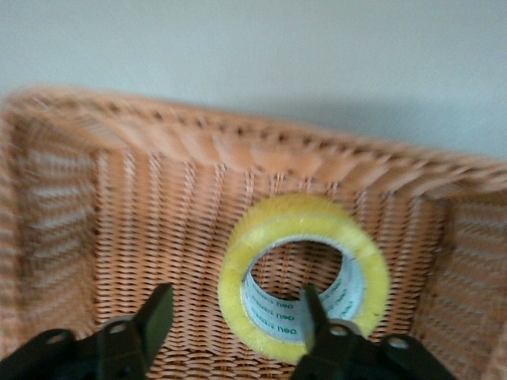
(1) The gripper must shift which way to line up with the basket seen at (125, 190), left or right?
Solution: Left.
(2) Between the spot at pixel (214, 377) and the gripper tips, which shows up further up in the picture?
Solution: The gripper tips.
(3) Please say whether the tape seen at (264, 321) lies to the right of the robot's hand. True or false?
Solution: True.
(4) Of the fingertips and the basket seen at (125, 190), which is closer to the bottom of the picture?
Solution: The fingertips.
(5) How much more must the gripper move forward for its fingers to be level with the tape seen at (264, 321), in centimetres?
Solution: Approx. 5.2cm.
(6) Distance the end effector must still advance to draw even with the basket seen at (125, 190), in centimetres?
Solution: Approx. 7.9cm.
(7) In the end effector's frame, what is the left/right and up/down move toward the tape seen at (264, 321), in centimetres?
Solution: Right by 1.7cm, down by 3.4cm.
